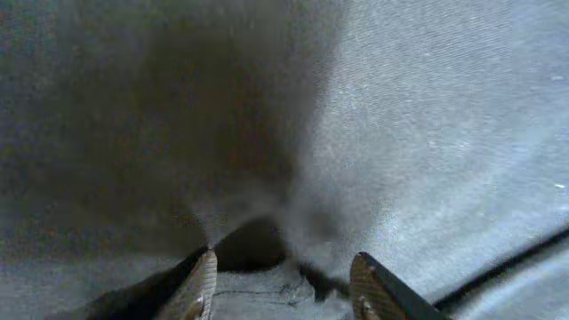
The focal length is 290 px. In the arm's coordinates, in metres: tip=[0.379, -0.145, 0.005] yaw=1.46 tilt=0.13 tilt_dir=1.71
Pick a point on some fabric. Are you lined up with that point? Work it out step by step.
Fabric: at (358, 119)
Going straight down, the gripper lands at: (279, 239)
Offset right in the image ≈ 0.025 m
Offset up in the image ≈ 0.044 m
Image right, in the arm's axes = (cos(yaw), sin(yaw)) = (cos(1.46), sin(1.46)) = (0.111, 0.994)
Image up, in the arm's axes = (-sin(yaw), cos(yaw)) = (-0.994, 0.111)
Move = offset right × image right + offset up × image up = 0.025 × (0.111, 0.994) + 0.044 × (-0.994, 0.111) = (-0.041, 0.030) m
Target = tip + move = (0.379, -0.145) + (-0.041, 0.030) = (0.338, -0.115) m
Length of the move = √((-0.041)² + 0.030²) = 0.051 m
Lined up (within 0.02 m)? 0.051 ≥ 0.02, so no
